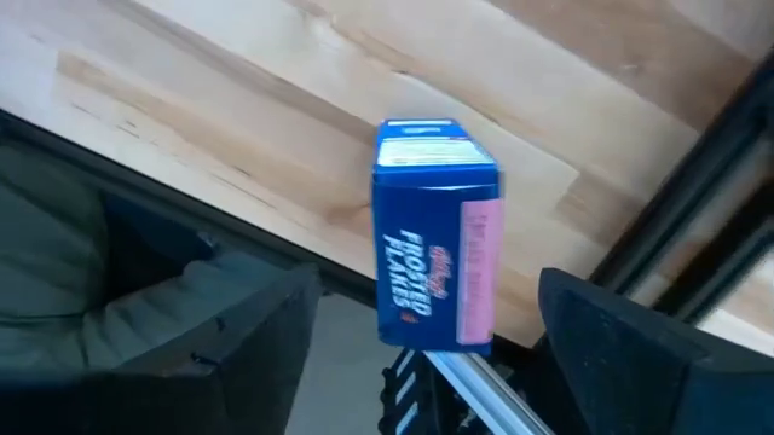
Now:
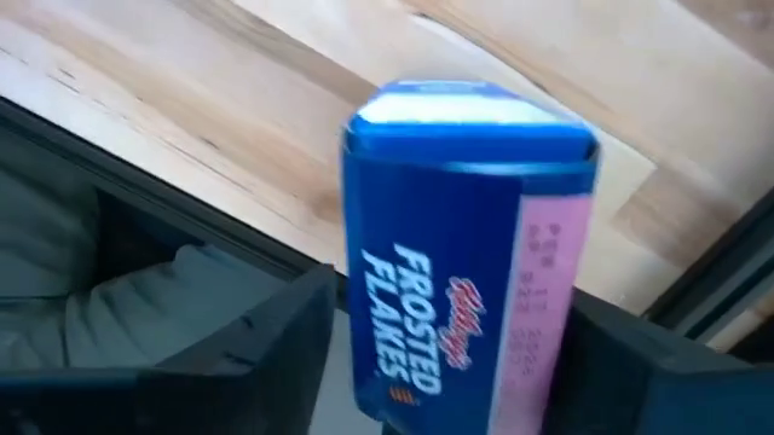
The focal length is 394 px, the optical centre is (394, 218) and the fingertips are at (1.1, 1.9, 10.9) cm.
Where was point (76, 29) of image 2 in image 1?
[141, 91]
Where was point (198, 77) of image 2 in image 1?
[235, 123]
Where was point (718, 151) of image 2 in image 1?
[621, 160]
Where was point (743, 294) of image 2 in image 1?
[646, 262]
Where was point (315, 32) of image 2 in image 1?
[323, 86]
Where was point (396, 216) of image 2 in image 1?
[401, 213]
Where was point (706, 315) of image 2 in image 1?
[626, 279]
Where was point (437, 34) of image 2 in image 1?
[414, 85]
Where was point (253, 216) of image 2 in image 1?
[278, 227]
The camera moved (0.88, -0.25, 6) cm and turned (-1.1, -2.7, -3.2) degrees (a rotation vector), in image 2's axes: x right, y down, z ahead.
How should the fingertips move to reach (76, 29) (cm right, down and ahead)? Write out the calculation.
Match in image 1: (141, 91)
Lens distortion: small
Corrected for the turn = (141, 91) rotated by (1.1, 2.7, 3.2) degrees = (172, 73)
Parallax in x = 172 - 76 = 96 px
Pixels from centre = 172 - 394 = -222 px
Depth = (focal length × move right - pixels from centre × move ahead) / parallax = (394 × 0.88 - (-222) × 6) / 96 = (346.72 - (-1332)) / 96 = 1678.72 / 96 = 17.5 cm
Right of the camera ≈ -14.3 cm
Down from the camera ≈ -8.5 cm
Offset = (right, down, depth) - fingertips = (-14.3, -8.5, 17.5) - (1.1, 1.9, 10.9) = (-15.4, -10.4, 6.6) cm
Would closing now pinch that exact spot? no
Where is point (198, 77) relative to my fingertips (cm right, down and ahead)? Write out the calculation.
Match in image 1: (235, 123)
Lens distortion: small
Corrected for the turn = (235, 123) rotated by (1.1, 2.7, 3.2) degrees = (261, 109)
Parallax in x = 261 - 198 = 63 px
Pixels from centre = 261 - 394 = -133 px
Depth = (focal length × move right - pixels from centre × move ahead) / parallax = (394 × 0.88 - (-133) × 6) / 63 = (346.72 - (-798)) / 63 = 1144.72 / 63 = 18.2 cm
Right of the camera = (x - centre x) × depth / focal length = (198 - 394) × 18.2 / 394 = -9.1 cm
Down from the camera = (y - centre y) × depth / focal length = (77 - 218) × 18.2 / 394 = -6.5 cm
Offset = (right, down, depth) - fingertips = (-9.1, -6.5, 18.2) - (1.1, 1.9, 10.9) = (-10.2, -8.4, 7.3) cm
Would closing now pinch that exact spot? no
